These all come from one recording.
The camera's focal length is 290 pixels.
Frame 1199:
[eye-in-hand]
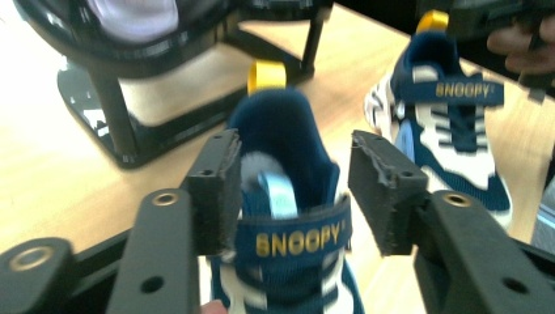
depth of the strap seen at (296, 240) 0.116 m
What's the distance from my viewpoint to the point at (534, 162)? 0.329 m
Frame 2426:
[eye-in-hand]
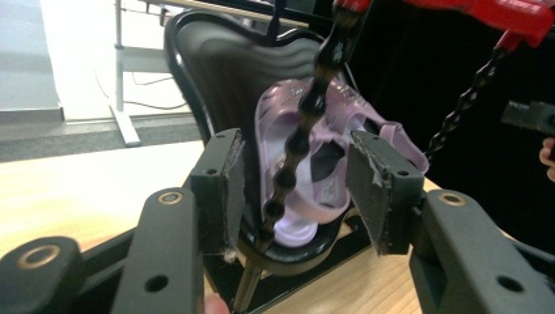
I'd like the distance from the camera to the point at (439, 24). 1.224 m
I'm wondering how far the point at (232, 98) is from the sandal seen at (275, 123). 0.061 m
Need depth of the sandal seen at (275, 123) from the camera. 0.273 m
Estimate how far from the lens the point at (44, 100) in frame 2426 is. 1.360 m
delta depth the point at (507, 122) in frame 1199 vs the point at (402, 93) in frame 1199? 0.121 m
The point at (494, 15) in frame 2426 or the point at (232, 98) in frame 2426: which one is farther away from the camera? The point at (232, 98) in frame 2426
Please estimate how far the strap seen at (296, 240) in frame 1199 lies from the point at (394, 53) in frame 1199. 0.459 m
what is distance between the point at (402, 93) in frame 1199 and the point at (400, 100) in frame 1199 0.007 m
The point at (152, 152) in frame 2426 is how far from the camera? 0.458 m
